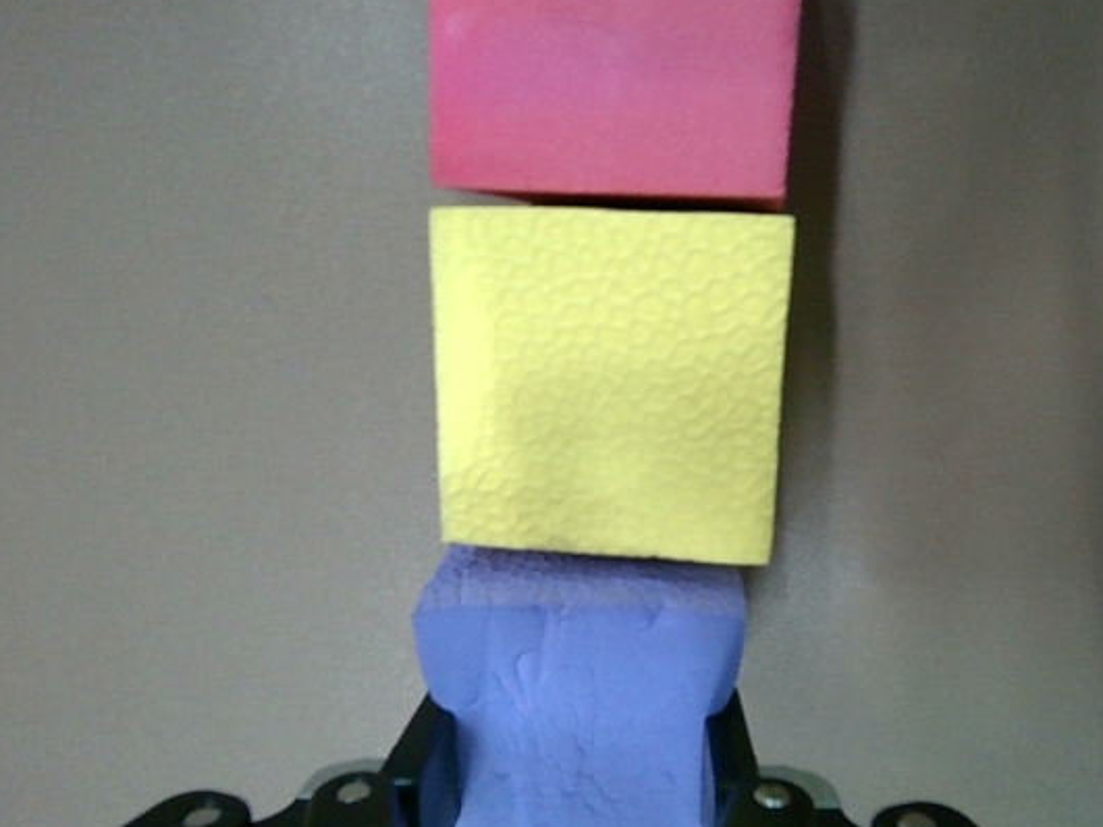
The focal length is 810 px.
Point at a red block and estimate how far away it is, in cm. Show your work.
Location: (613, 67)
Edges: (431, 72), (794, 72)
Span in pixels = 794 − 431 = 363 px
Actual span ≈ 5.8 cm
Depth = focal length × actual span / span in pixels = 810 × 5.8 / 363 = 12.9 cm
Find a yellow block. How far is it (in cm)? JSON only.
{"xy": [613, 387], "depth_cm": 13.5}
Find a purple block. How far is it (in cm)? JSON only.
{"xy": [578, 709], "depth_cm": 13.8}
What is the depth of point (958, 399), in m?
0.197
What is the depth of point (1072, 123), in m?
0.180
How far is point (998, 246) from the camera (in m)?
0.187
